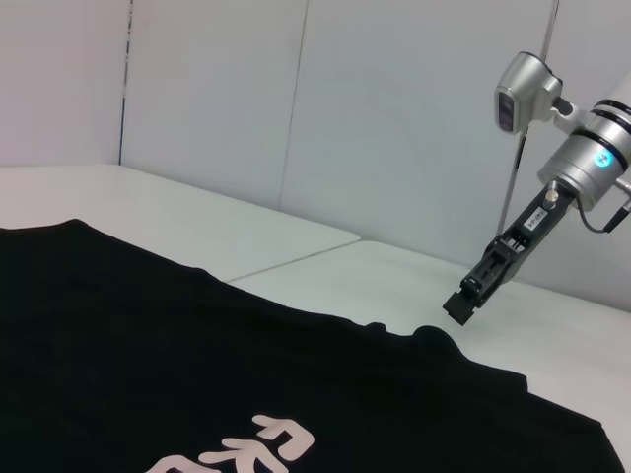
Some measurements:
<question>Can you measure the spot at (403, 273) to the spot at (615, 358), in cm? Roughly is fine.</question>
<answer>27 cm</answer>
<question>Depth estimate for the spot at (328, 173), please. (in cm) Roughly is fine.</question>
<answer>98 cm</answer>
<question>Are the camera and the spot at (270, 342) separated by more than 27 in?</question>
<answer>no</answer>
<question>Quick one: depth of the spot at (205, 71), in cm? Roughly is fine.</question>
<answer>106 cm</answer>
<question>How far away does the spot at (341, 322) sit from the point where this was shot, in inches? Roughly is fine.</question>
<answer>22 in</answer>
